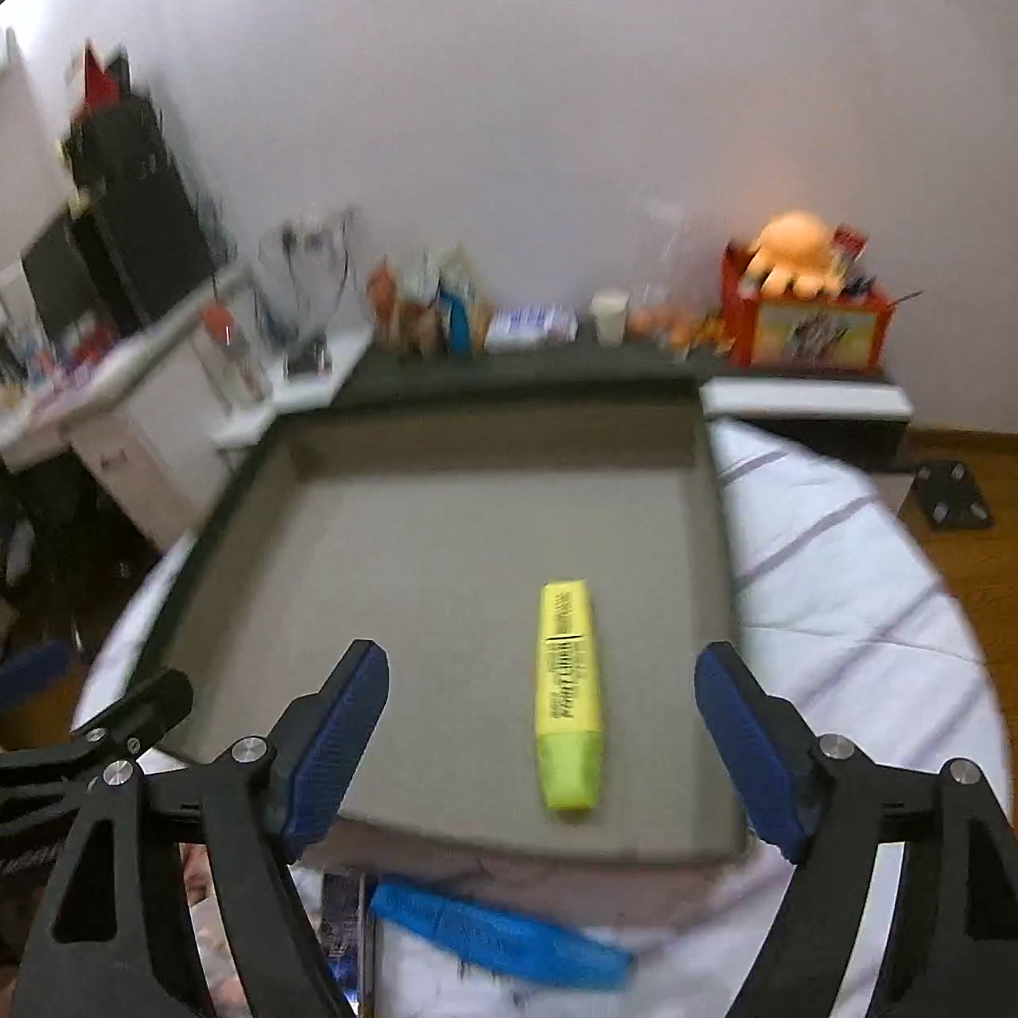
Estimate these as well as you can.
Query: What does the yellow plastic highlighter pen at (570, 694) measure across (cm)?
Result: 2.7 cm
Query: Length of the straight line joining the shallow dark-rimmed cardboard tray at (718, 484) and the yellow plastic highlighter pen at (570, 694) (cm)?
Result: 11.0 cm
Query: Checking: how far is the shallow dark-rimmed cardboard tray at (718, 484) from my camera right now (cm)?
Result: 20.9 cm
Query: From this vantage point, how far off is the yellow plastic highlighter pen at (570, 694) (cm)?
Result: 19.5 cm
